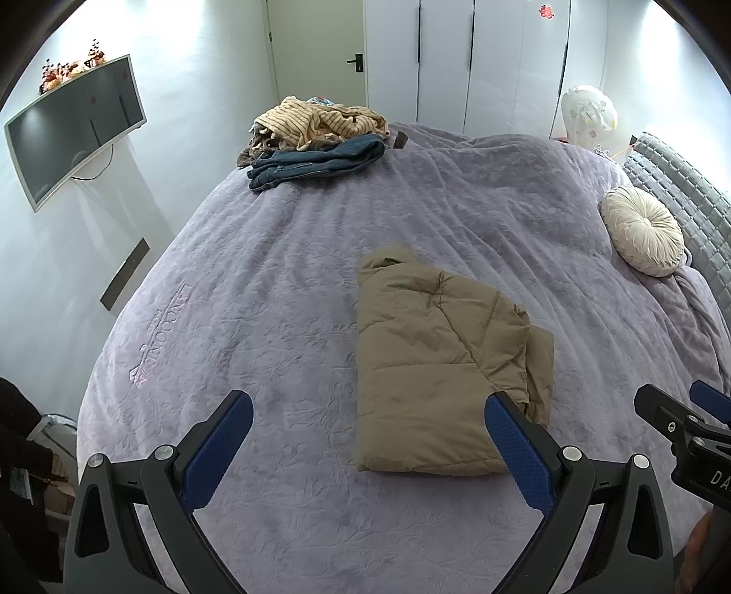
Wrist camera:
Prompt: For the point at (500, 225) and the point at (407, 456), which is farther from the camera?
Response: The point at (500, 225)

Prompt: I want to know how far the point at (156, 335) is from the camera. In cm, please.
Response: 50.2 centimeters

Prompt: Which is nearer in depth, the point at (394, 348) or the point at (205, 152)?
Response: The point at (394, 348)

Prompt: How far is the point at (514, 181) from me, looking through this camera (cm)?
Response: 77.2 centimeters

